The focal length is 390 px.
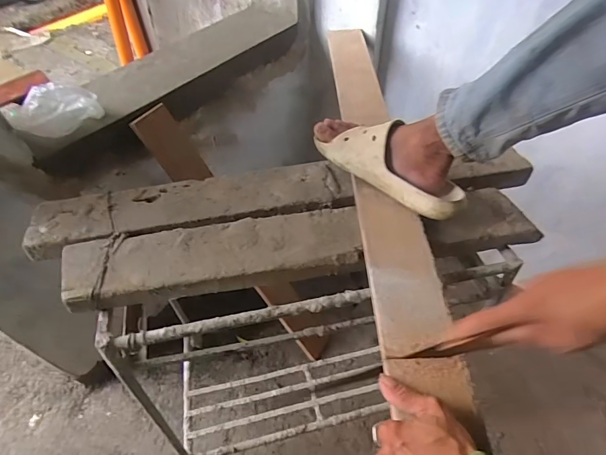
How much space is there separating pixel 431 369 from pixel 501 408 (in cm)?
82.7

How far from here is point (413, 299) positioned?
496 mm

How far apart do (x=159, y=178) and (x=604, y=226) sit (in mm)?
1097

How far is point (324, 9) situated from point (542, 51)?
73.3 centimetres

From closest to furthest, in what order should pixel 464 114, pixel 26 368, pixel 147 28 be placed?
pixel 464 114, pixel 26 368, pixel 147 28

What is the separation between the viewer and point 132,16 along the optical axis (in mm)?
1694

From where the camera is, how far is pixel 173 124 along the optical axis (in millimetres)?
920

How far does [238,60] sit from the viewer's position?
975 mm

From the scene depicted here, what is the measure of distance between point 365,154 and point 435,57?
1.998 feet

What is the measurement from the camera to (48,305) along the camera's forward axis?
2.892ft

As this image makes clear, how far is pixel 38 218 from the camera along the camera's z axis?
62.1 centimetres

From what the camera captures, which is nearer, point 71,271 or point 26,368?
point 71,271

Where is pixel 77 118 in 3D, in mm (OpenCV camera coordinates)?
(-444, -214, 769)

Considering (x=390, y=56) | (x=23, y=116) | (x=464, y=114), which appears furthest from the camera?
(x=390, y=56)

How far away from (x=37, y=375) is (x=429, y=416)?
142.1 centimetres

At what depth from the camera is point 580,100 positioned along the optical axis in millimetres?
429

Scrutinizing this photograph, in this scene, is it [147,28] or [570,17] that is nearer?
[570,17]

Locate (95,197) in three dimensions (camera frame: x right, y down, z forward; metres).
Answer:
(-0.347, -0.050, 0.654)

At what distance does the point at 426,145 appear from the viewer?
0.551 metres

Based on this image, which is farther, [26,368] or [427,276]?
[26,368]

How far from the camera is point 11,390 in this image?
1.277m

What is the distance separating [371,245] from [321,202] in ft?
0.414

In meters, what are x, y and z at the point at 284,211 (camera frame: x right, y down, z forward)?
(-0.030, -0.027, 0.630)
